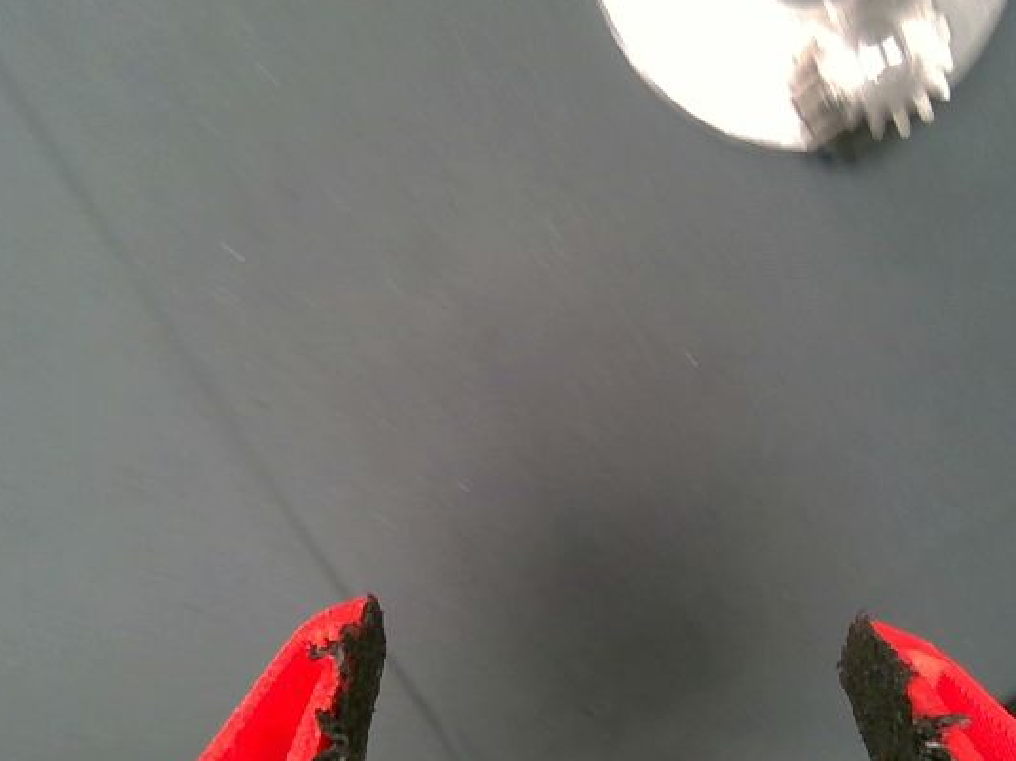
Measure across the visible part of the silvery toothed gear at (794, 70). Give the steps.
Real span ≈ 10.8 cm
Opposite edges: (637, 70), (967, 70)
Span in the image = 967 - 637 = 330 px
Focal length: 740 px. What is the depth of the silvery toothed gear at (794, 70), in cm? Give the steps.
Depth = focal length * real span / span in the image = 740 * 10.8 / 330 = 24.2 cm
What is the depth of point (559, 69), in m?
0.227
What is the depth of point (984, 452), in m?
0.252
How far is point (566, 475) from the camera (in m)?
0.242
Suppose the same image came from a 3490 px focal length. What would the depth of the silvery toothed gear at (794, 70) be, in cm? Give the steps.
Depth = focal length * real span / span in the image = 3490 * 10.8 / 330 = 114.2 cm
